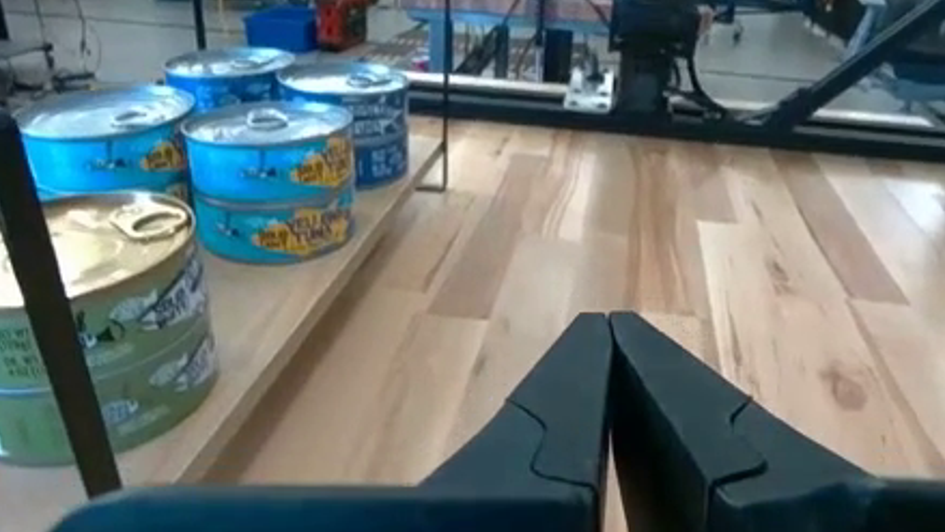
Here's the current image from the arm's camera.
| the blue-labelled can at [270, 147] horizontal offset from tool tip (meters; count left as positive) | 0.146 |
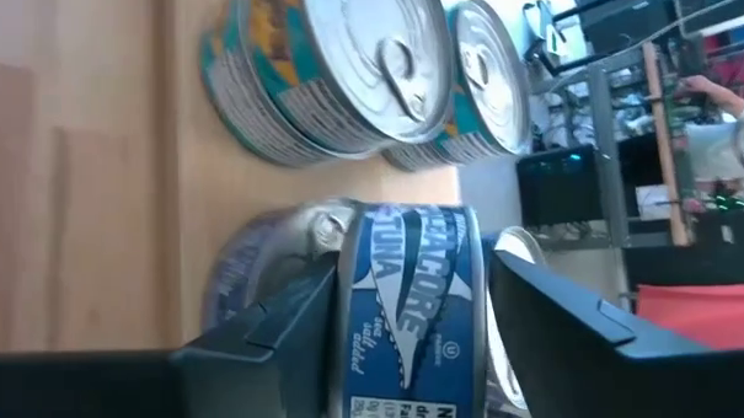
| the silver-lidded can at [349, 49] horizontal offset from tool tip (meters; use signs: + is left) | 0.021 |
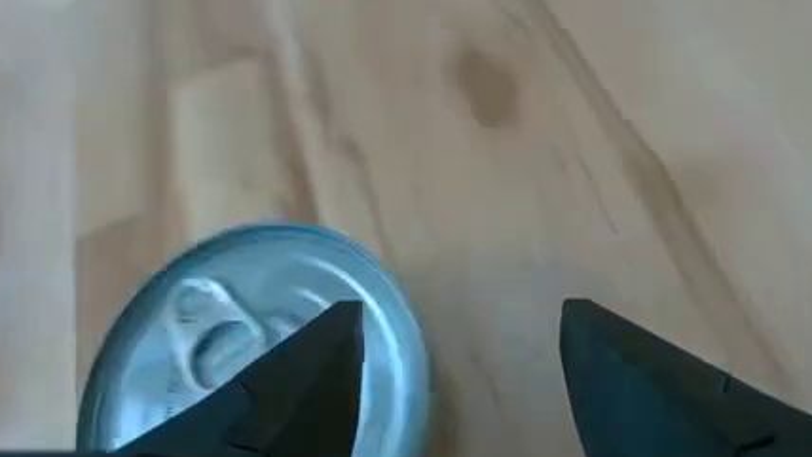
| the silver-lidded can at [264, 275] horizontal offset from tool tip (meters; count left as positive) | 0.046 |
